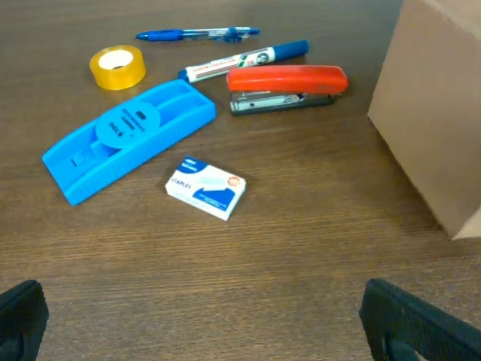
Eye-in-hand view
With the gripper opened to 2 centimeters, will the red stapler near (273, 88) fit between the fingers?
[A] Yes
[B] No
B
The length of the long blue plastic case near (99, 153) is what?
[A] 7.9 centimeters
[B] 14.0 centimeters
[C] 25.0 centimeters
B
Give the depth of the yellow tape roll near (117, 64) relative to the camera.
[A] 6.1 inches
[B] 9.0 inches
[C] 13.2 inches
C
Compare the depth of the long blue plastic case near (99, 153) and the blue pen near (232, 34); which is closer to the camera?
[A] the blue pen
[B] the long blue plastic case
B
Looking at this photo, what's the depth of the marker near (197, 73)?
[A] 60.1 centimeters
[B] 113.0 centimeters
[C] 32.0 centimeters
C
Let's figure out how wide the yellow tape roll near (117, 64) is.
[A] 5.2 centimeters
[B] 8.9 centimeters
A
